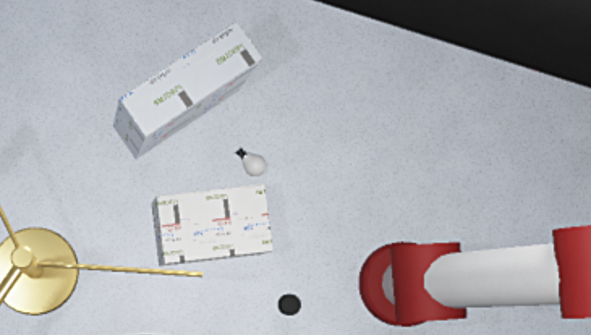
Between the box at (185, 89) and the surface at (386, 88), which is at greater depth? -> The surface at (386, 88)
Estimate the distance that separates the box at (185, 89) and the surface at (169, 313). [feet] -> About 1.1 ft
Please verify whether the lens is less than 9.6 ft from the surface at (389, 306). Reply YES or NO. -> YES
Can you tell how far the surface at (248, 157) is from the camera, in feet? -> About 4.6 ft
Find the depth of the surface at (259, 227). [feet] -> About 4.3 ft
